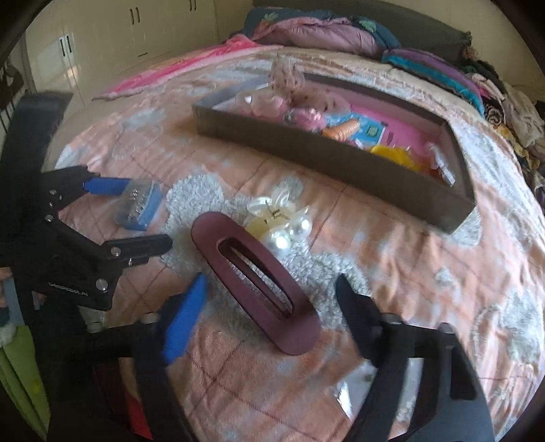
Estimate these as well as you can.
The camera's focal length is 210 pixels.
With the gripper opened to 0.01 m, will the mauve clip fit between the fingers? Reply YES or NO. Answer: NO
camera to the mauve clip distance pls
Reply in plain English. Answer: Looks like 0.102 m.
